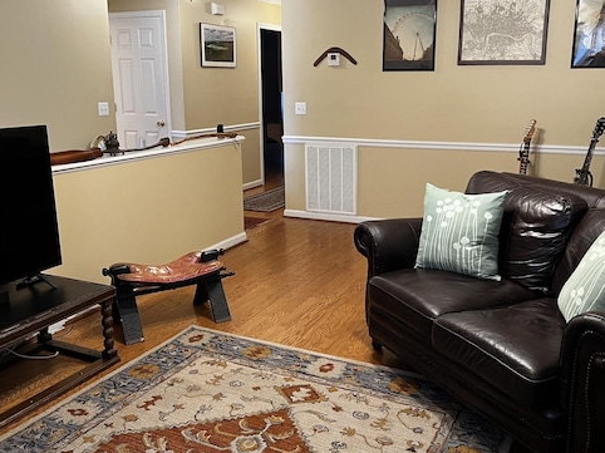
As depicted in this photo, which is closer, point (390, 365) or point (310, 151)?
point (390, 365)

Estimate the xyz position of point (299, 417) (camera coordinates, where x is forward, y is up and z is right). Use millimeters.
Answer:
(2434, -795, -12)

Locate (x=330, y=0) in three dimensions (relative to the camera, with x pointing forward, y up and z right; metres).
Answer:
(5.31, 2.10, 0.26)

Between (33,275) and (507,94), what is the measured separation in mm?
3875

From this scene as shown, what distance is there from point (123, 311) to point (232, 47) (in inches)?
177

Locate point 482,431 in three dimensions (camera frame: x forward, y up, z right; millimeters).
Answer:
(2316, -822, 725)

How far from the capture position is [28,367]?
2.93 meters

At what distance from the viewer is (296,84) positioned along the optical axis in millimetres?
5651

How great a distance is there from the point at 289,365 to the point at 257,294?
105cm

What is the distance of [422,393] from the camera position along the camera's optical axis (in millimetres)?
2595

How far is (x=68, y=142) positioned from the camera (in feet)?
16.4

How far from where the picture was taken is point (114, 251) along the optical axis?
3.65 metres

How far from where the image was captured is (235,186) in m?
4.81

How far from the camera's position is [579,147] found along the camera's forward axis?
4662 mm

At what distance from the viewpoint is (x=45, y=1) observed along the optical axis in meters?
4.61

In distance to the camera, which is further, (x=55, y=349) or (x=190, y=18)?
(x=190, y=18)

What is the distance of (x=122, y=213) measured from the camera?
3.66 metres

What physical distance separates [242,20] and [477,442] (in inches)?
236

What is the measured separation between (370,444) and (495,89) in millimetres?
3570

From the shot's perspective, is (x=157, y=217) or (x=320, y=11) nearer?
(x=157, y=217)

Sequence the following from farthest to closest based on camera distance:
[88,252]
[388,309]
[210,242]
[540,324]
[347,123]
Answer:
[347,123]
[210,242]
[88,252]
[388,309]
[540,324]

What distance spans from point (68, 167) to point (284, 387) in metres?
1.69

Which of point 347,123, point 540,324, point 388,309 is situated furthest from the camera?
point 347,123
